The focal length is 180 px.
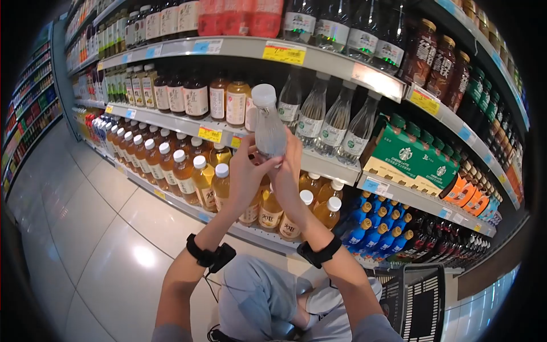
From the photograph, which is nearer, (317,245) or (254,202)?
(317,245)

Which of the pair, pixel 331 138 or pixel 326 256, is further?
pixel 331 138

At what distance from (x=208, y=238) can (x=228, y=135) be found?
0.977ft

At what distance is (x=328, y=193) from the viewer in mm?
549

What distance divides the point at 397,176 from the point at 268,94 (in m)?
0.410

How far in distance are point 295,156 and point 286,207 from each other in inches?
3.74

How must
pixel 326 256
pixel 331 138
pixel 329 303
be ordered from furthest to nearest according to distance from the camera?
1. pixel 329 303
2. pixel 331 138
3. pixel 326 256

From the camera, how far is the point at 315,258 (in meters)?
0.310

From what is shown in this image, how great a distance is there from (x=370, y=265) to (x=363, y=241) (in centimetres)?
17.4

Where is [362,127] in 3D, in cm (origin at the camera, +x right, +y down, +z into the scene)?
(21.2, -10.0, 34.9)

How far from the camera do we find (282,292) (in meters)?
0.459

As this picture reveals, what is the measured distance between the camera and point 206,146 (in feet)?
1.955

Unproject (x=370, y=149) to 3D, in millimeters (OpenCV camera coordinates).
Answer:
(269, -61, 410)

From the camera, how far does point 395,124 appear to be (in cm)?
31.7

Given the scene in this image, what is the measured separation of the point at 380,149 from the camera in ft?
1.196

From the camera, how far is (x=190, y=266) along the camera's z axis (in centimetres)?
24.6

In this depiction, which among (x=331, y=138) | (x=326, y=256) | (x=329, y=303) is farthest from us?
(x=329, y=303)

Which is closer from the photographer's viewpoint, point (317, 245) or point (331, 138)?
point (317, 245)

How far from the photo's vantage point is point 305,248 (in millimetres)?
339

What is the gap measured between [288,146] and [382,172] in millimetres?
292

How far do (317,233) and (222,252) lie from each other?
0.630ft

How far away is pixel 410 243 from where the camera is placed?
1.512ft

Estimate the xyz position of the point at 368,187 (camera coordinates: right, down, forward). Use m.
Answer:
(0.274, 0.043, 0.429)
